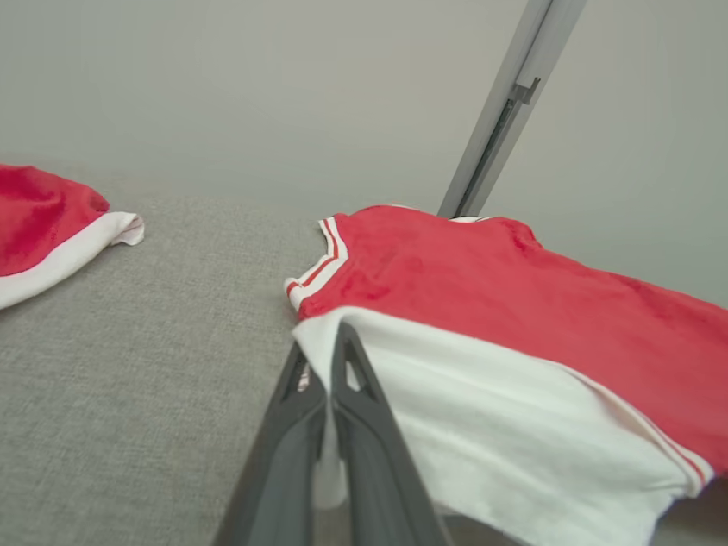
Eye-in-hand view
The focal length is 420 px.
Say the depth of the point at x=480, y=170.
0.702 metres
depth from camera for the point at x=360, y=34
0.587 metres
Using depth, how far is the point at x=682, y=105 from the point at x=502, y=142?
0.257 metres
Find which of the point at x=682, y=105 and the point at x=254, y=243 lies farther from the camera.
The point at x=682, y=105
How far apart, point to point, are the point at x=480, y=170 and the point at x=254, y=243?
0.502 metres
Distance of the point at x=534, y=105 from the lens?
0.635 metres
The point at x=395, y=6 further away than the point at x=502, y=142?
No
